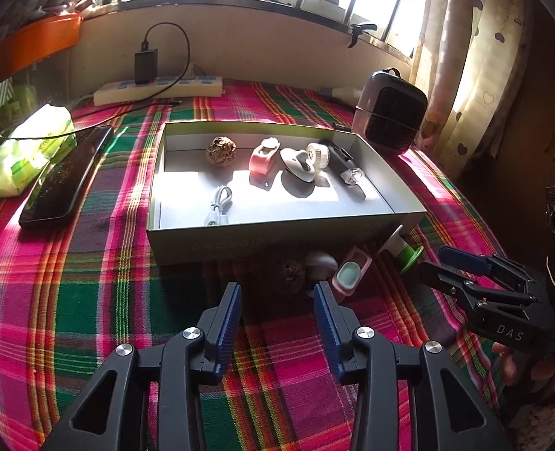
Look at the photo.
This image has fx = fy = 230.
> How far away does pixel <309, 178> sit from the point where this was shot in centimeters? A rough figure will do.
23
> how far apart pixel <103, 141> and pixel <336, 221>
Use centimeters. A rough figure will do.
26
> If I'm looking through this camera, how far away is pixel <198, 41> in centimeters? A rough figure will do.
37
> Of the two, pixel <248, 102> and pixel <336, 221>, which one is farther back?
pixel <248, 102>
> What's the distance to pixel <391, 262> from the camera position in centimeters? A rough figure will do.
19
